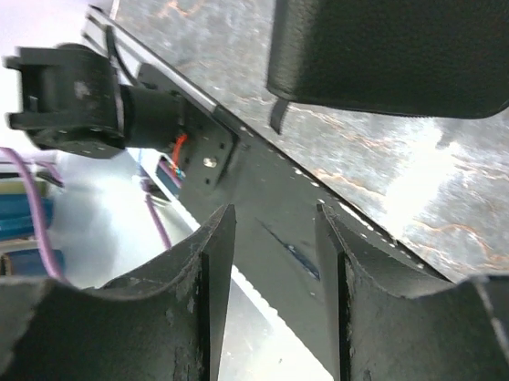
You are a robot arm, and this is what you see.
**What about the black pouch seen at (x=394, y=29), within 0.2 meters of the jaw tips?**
yes

